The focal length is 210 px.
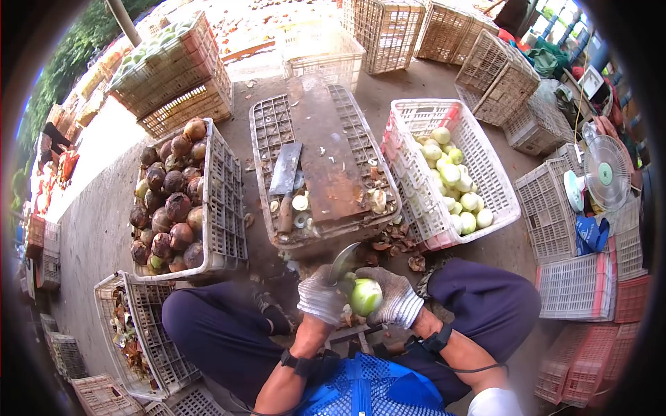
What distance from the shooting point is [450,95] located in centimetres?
100.4

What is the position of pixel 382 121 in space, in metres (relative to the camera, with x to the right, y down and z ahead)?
(0.243, -0.470, 0.926)

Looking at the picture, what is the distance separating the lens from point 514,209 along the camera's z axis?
0.549m

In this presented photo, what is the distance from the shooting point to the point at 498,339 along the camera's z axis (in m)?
0.257

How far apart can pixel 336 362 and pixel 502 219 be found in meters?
0.777

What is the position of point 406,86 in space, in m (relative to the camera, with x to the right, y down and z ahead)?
(0.442, -0.784, 1.032)

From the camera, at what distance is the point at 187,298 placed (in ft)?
0.902

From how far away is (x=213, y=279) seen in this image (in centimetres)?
63.0

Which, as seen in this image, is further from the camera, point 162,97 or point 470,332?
point 162,97

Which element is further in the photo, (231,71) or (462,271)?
(231,71)

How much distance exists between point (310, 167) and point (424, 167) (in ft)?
1.065

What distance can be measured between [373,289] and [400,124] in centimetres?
52.1

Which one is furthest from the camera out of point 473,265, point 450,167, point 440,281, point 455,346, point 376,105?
point 376,105

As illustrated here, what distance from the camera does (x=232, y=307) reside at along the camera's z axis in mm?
397

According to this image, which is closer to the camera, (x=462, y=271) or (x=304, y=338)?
(x=304, y=338)

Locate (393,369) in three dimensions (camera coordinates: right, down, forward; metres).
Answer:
(0.122, 0.295, 0.332)

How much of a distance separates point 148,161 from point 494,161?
1270mm

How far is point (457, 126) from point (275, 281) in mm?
969

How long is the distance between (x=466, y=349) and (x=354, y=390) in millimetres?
211

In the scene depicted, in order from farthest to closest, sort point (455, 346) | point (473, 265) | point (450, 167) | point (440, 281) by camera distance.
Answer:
point (450, 167)
point (440, 281)
point (473, 265)
point (455, 346)

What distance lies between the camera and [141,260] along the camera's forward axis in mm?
451

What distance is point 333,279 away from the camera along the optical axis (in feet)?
1.085

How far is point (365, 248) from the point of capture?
760 mm
